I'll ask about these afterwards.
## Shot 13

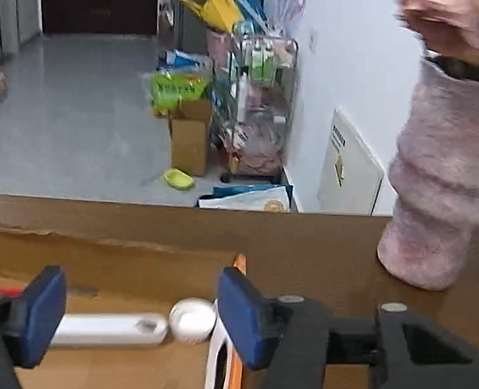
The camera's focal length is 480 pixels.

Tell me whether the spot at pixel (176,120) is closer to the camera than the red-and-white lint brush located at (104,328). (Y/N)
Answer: N
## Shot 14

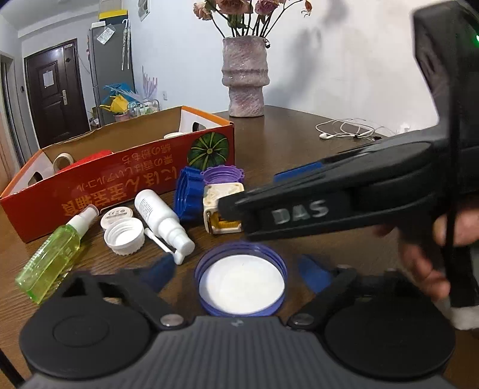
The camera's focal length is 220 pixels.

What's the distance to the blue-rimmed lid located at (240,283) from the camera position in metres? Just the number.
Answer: 0.160
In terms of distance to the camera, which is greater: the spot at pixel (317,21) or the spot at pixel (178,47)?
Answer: spot at pixel (178,47)
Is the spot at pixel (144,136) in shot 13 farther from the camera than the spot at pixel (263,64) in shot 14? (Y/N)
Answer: Y
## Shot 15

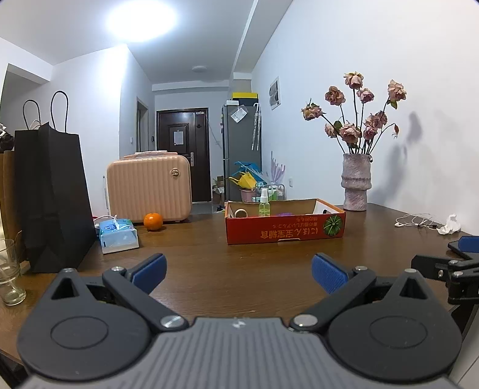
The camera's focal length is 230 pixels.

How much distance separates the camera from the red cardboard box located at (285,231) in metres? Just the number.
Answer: 0.574
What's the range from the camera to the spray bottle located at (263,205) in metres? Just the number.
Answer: 0.650
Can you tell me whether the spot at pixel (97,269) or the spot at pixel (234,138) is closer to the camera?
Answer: spot at pixel (97,269)
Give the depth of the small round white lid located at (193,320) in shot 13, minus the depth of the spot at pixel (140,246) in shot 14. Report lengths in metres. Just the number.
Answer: 0.225
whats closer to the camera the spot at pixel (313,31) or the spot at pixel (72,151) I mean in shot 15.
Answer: spot at pixel (72,151)
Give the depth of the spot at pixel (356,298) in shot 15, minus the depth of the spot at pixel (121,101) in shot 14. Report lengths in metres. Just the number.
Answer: -2.038
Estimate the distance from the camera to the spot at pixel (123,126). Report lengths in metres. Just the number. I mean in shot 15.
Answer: 2.772
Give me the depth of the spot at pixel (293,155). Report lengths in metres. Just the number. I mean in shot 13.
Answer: 1.996
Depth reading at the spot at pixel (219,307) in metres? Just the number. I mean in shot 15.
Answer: 0.318
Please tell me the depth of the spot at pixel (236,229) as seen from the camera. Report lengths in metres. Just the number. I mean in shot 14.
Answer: 0.208
